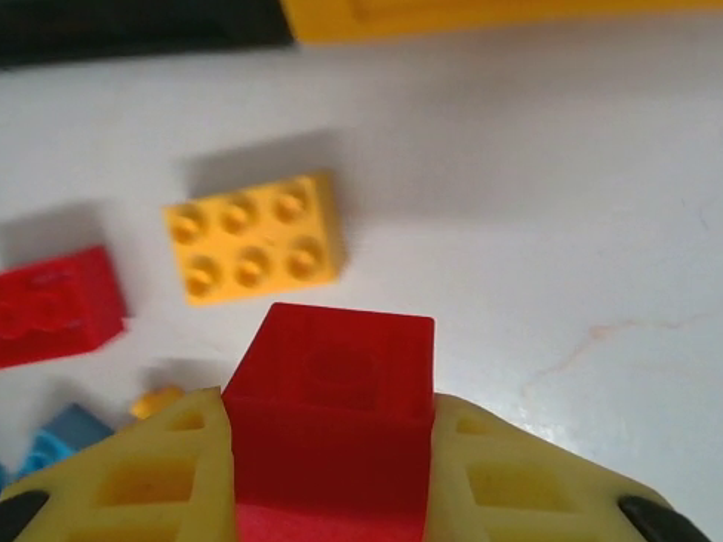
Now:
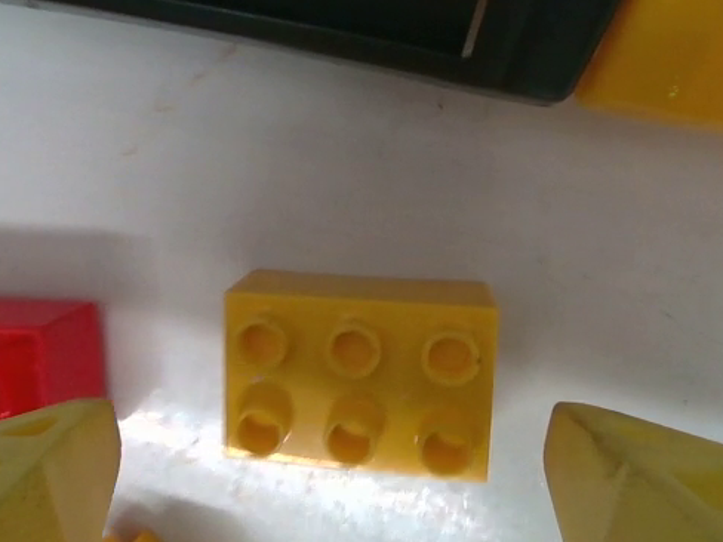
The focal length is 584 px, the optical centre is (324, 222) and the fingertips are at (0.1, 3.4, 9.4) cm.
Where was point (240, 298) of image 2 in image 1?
[171, 209]
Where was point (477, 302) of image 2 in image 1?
[298, 177]
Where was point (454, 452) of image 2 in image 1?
[308, 267]
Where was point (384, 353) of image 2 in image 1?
[254, 218]
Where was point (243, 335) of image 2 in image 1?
[176, 228]
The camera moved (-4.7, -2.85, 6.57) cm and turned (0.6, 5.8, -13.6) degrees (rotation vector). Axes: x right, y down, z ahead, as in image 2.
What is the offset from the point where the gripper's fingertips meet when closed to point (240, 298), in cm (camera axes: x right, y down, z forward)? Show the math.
Match in image 1: (171, 209)
Lens distortion: small
Without the rotation = (171, 209) rotated by (-0.6, -5.8, 13.6) degrees = (113, 171)
Disparity in x = 113 - 240 = -127 px
Pixels from centre = 113 - 324 = -211 px
Depth = (focal length · move right - pixels from centre · move ahead) / disparity = (584 · (-4.7) - (-211) · 6.57) / (-127) = (-2744.8 - (-1386.27)) / (-127) = -1358.53 / (-127) = 10.7 cm
Right of the camera = (x - centre x) · depth / focal length = (240 - 324) · 10.7 / 584 = -1.5 cm
Down from the camera = (y - centre y) · depth / focal length = (298 - 222) · 10.7 / 584 = 1.4 cm
From the fingertips = (right, down, depth) - fingertips = (-1.5, 1.4, 10.7) - (0.1, 3.4, 9.4) = (-1.6, -2.0, 1.3) cm
Between the fingers? no
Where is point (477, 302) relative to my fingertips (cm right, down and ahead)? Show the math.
Match in image 1: (298, 177)
Lens distortion: small
Without the rotation = (298, 177) rotated by (-0.6, -5.8, 13.6) degrees = (250, 171)
Disparity in x = 250 - 477 = -227 px
Pixels from centre = 250 - 324 = -74 px
Depth = (focal length · move right - pixels from centre · move ahead) / disparity = (584 · (-4.7) - (-74) · 6.57) / (-227) = (-2744.8 - (-486.18)) / (-227) = -2258.62 / (-227) = 9.9 cm
Right of the camera = (x - centre x) · depth / focal length = (477 - 324) · 9.9 / 584 = 2.6 cm
Down from the camera = (y - centre y) · depth / focal length = (302 - 222) · 9.9 / 584 = 1.4 cm
From the fingertips = (right, down, depth) - fingertips = (2.6, 1.4, 9.9) - (0.1, 3.4, 9.4) = (2.5, -2.0, 0.5) cm
Between the fingers? maybe
